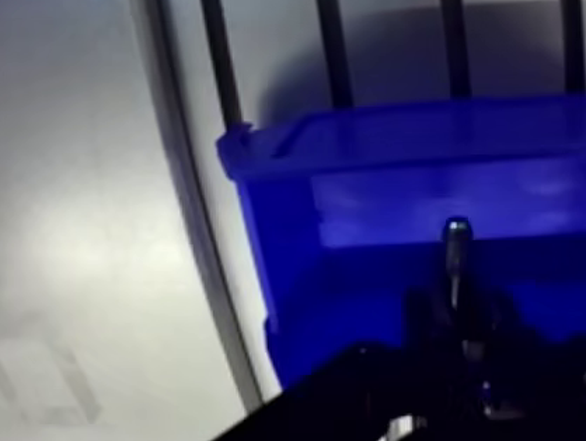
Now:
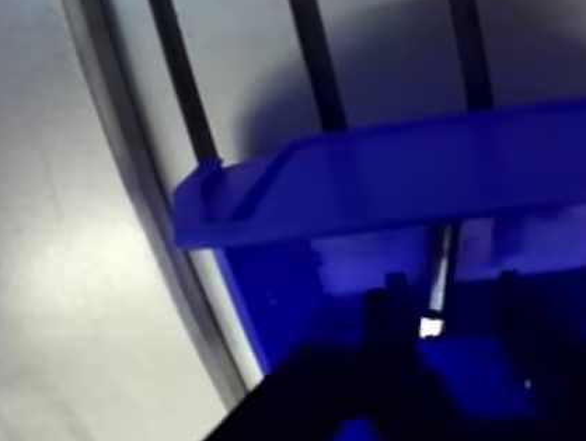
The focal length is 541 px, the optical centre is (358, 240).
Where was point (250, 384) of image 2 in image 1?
[246, 330]
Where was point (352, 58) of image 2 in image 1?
[362, 49]
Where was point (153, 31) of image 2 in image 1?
[201, 15]
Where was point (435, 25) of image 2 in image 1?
[430, 30]
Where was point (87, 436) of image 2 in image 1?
[84, 383]
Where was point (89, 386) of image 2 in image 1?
[94, 331]
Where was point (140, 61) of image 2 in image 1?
[186, 38]
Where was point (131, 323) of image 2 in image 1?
[146, 268]
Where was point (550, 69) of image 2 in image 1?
[517, 70]
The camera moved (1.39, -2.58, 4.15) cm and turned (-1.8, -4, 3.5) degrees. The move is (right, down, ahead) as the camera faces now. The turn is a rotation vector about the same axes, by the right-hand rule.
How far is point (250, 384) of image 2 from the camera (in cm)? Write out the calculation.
Same point in image 1: (246, 330)
Lens distortion: too large to triangulate
Estimated depth ≈ 24.8 cm
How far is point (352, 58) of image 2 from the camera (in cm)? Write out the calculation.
Same point in image 1: (362, 49)
Lens distortion: too large to triangulate
Estimated depth ≈ 16.9 cm
